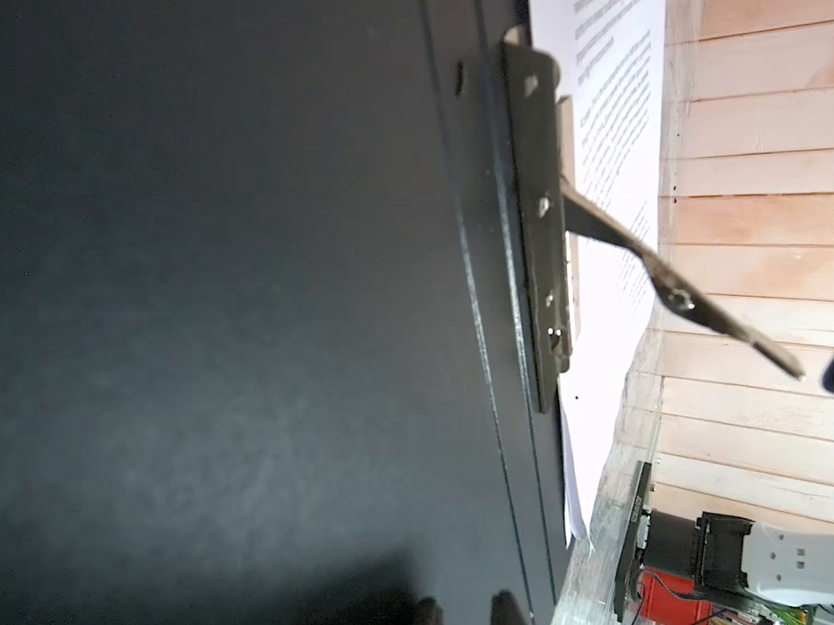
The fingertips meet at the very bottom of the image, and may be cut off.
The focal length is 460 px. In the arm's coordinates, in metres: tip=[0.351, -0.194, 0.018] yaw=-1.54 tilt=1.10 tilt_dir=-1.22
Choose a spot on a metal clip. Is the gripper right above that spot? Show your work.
Metal clip: at (538, 230)
Going straight down, the gripper lands at: (429, 608)
Error right in the image ~ 0.029 m
Error up in the image ~ 0.073 m
Image right, in the arm's axes = (cos(yaw), sin(yaw)) = (cos(-1.54), sin(-1.54)) = (0.031, -1.000)
Image up, in the arm's axes = (-sin(yaw), cos(yaw)) = (1.000, 0.031)
Move = error right * image right + error up * image up = 0.029 * (0.031, -1.000) + 0.073 * (1.000, 0.031) = (0.074, -0.027) m
Target = tip + move = (0.351, -0.194) + (0.074, -0.027) = (0.425, -0.221) m
Length of the move = sqrt(0.074**2 + (-0.027)**2) = 0.079 m
Lined up (within 0.02 m)? 0.079 >= 0.02, so no
